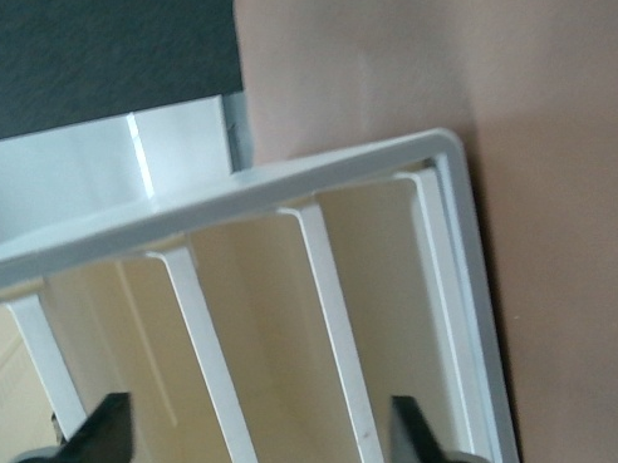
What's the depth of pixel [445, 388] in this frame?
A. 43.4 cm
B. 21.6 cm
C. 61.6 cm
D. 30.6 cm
D. 30.6 cm
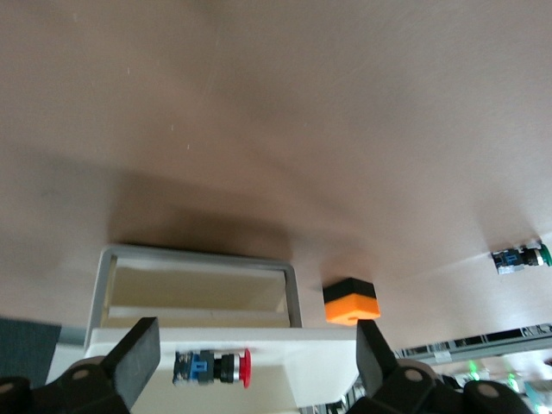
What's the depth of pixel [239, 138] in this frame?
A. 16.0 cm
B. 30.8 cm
B. 30.8 cm
